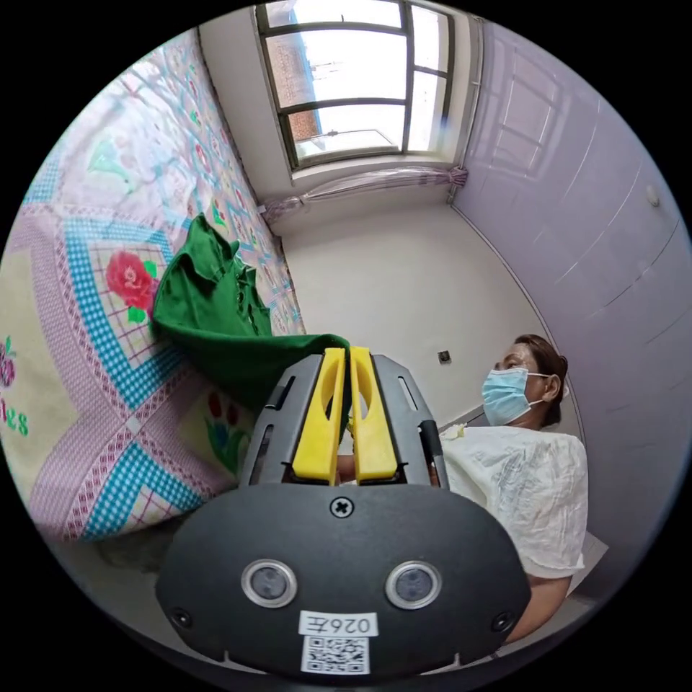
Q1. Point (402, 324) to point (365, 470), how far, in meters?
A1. 2.100 m

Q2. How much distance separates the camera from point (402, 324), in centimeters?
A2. 205.8 cm

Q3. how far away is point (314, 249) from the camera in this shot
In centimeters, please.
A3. 230.3 cm

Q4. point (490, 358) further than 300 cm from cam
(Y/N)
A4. N

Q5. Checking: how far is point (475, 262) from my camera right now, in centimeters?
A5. 223.9 cm

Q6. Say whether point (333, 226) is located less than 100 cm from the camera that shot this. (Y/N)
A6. N

